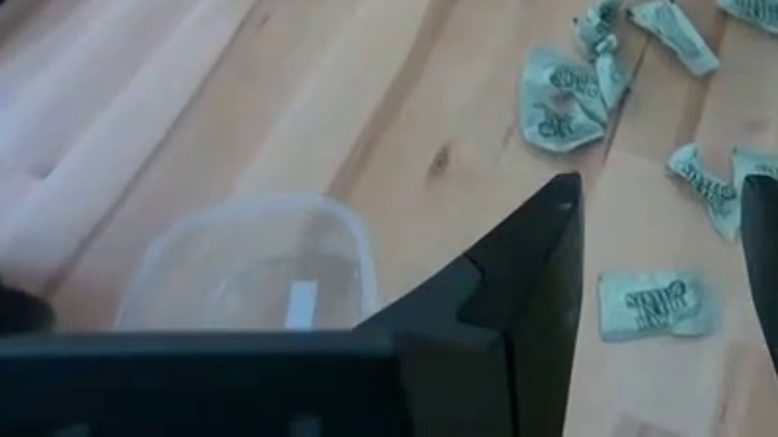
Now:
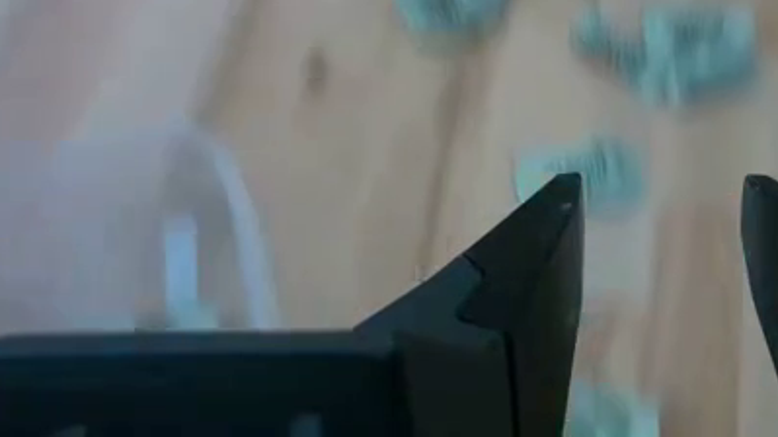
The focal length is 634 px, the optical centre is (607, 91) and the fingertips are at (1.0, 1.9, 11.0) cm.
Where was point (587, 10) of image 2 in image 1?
[685, 143]
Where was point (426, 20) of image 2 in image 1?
[541, 132]
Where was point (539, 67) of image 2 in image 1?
[635, 187]
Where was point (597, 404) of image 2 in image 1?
out of view
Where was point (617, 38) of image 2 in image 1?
[709, 170]
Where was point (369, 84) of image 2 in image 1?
[484, 182]
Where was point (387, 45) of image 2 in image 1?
[504, 150]
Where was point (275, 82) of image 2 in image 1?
[405, 169]
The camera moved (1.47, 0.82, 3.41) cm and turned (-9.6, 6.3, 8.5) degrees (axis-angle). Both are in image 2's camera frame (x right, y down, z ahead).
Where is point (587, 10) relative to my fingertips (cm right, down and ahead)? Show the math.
In image 1: (685, 143)
Lens distortion: small
With the camera's turn undone = (685, 143) rotated by (9.6, -6.3, -8.5) degrees = (614, 30)
Disparity in x = 614 - 587 = 27 px
Pixels from centre = 614 - 607 = 7 px
Depth = (focal length * move right - pixels from centre * move ahead) / disparity = (634 * 1.47 - 7 * 3.41) / 27 = (931.98 - 23.87) / 27 = 908.11 / 27 = 33.6 cm
Right of the camera = (x - centre x) * depth / focal length = (587 - 607) * 33.6 / 634 = -1.1 cm
Down from the camera = (y - centre y) * depth / focal length = (10 - 91) * 33.6 / 634 = -4.3 cm
From the fingertips = (right, down, depth) - fingertips = (-1.1, -4.3, 33.6) - (1.0, 1.9, 11.0) = (-2.1, -6.2, 22.6) cm
Between the fingers? no
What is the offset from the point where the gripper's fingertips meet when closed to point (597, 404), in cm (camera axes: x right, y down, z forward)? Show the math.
In image 1: out of view, so can't triangulate
Depth ≈ 26.0 cm
Right of the camera ≈ -0.4 cm
Down from the camera ≈ 13.0 cm
From the fingertips = (right, down, depth) - fingertips = (-0.4, 13.0, 26.0) - (1.0, 1.9, 11.0) = (-1.4, 11.1, 15.0) cm
Between the fingers? no
